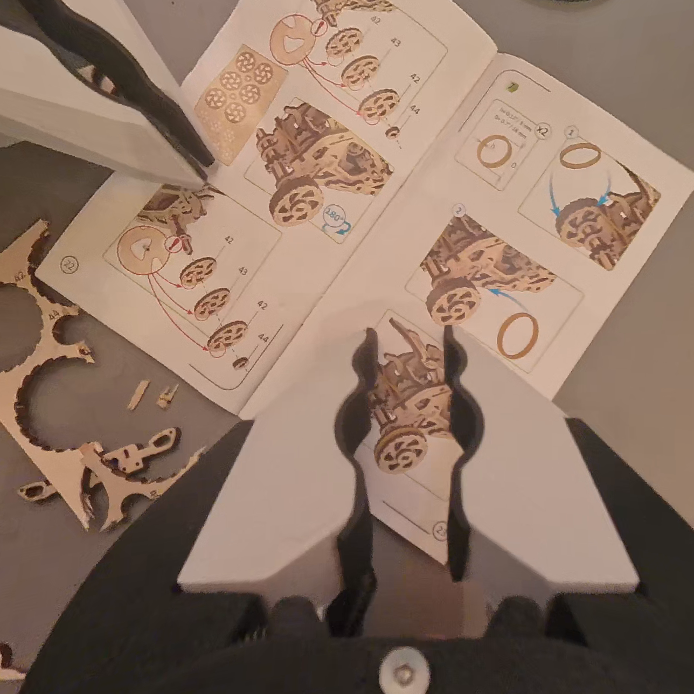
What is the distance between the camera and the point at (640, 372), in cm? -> It's roughly 13.9 cm from the lens.
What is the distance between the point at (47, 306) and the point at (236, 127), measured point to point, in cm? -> Roughly 9.3 cm.
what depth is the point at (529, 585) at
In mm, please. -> Around 59 mm.
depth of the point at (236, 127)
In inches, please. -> Its depth is about 6.9 in.
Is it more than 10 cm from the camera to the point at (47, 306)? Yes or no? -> yes
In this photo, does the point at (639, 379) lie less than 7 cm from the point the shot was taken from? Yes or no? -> no
